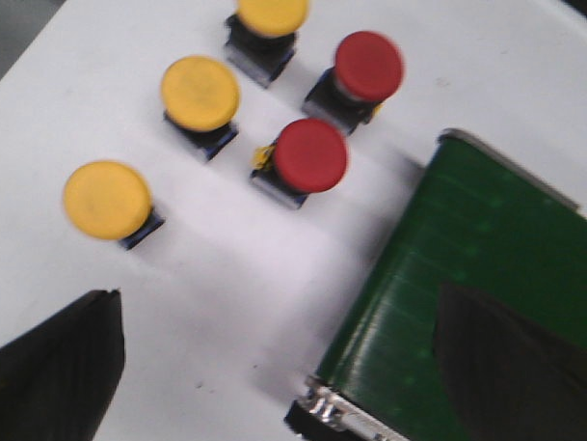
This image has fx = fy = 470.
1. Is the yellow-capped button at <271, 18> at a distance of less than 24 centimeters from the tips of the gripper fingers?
Yes
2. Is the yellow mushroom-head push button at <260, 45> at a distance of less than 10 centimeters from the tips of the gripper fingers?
No
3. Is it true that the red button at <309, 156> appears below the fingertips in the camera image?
No
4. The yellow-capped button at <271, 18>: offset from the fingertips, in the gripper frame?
Left: 0.1 centimeters, up: 7.8 centimeters, forward: 16.2 centimeters
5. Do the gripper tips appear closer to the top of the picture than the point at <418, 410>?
Yes
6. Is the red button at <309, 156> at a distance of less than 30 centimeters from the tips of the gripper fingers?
Yes
